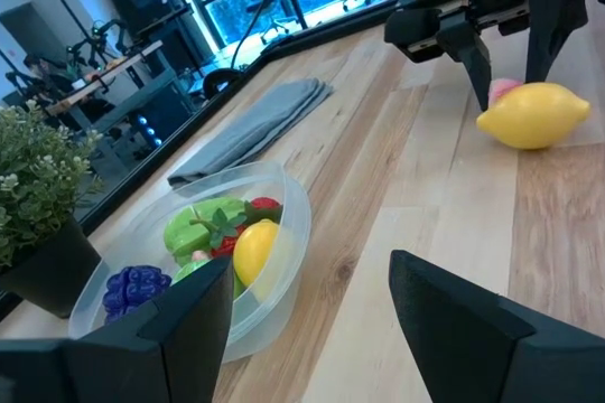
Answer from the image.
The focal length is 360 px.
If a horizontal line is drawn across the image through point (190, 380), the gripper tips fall above it.
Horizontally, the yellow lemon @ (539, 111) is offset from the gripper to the right.
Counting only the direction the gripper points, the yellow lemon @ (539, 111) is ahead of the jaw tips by 148 millimeters.
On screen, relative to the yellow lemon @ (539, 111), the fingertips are lower.
